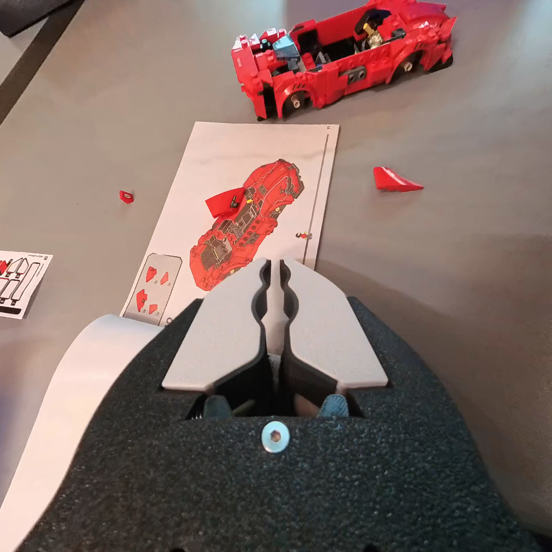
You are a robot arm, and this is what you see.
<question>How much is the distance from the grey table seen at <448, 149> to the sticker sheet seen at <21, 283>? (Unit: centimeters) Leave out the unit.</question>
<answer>33.7</answer>
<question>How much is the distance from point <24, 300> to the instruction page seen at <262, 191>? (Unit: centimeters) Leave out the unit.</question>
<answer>20.1</answer>
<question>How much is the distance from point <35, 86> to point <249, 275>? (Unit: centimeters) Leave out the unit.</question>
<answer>39.0</answer>
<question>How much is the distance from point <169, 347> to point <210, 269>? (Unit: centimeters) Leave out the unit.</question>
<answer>9.3</answer>
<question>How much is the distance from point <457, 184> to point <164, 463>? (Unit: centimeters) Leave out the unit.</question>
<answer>20.3</answer>
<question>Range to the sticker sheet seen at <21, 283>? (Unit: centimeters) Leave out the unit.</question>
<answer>18.4</answer>
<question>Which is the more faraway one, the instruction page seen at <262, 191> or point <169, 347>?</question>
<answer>instruction page seen at <262, 191></answer>
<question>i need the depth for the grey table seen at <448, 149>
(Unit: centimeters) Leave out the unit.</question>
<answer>16.2</answer>
